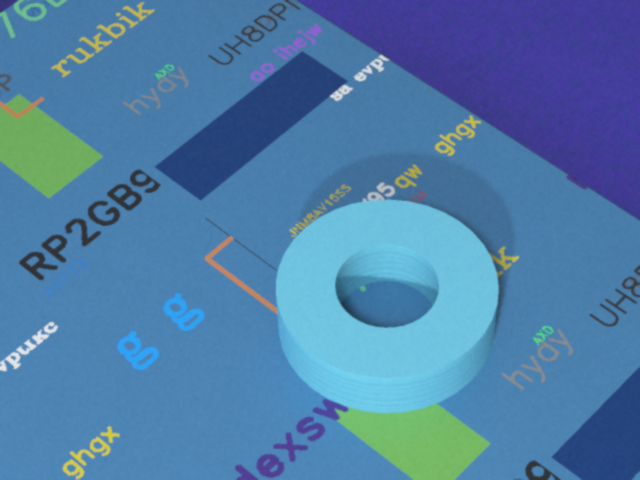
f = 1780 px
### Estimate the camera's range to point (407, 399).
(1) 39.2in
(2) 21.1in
(2)

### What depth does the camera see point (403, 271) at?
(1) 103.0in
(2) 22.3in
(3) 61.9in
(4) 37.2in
(2)

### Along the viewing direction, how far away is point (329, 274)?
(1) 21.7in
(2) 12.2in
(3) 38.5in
(1)

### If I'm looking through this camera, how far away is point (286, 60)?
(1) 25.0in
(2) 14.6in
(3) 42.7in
(1)

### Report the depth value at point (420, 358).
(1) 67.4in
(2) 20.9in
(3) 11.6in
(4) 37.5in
(2)

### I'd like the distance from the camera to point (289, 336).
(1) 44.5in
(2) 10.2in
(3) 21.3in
(3)

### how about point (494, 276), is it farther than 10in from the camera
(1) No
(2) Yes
(2)

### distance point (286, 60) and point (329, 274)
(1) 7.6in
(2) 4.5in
(2)

